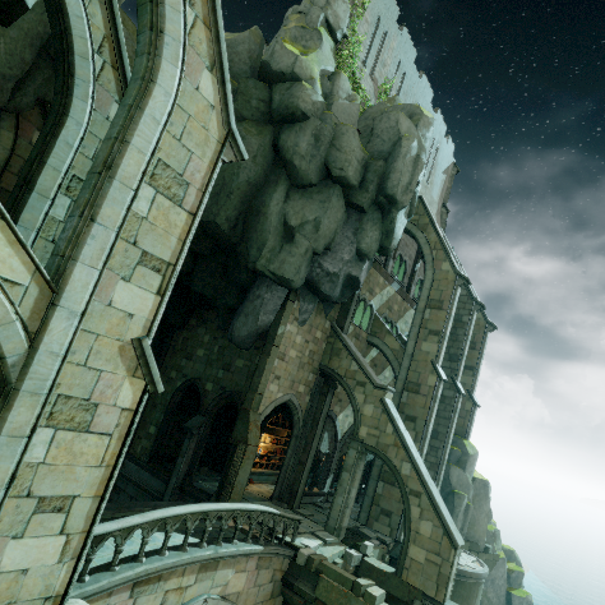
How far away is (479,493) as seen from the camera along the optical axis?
90.7 ft

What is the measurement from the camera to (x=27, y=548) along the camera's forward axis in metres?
8.04

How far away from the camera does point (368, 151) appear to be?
22.3 metres

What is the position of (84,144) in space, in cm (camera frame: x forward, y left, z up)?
(1243, 603, 435)

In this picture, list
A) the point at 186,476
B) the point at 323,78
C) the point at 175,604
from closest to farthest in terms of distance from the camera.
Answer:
the point at 175,604 < the point at 186,476 < the point at 323,78

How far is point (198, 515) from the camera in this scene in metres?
12.1

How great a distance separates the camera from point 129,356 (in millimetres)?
9317

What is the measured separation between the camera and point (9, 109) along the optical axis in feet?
52.2

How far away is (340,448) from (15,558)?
1970 centimetres

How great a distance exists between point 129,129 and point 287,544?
49.4 feet

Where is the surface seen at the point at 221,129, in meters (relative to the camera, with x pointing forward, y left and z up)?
(10.70, 1.94, 4.22)

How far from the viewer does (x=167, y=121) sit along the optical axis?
9545 millimetres

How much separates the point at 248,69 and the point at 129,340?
1923 centimetres

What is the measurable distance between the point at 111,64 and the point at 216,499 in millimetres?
16834

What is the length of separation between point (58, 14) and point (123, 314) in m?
8.55

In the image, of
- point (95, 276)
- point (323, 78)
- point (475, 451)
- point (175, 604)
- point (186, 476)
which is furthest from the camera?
point (475, 451)

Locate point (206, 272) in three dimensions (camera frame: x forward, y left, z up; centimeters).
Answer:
(2219, 495, 147)

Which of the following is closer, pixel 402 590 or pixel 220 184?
pixel 402 590

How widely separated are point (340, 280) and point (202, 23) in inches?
505

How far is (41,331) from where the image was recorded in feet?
26.2

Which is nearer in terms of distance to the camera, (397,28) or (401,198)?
(401,198)

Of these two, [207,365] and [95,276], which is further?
[207,365]

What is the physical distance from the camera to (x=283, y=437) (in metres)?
26.8
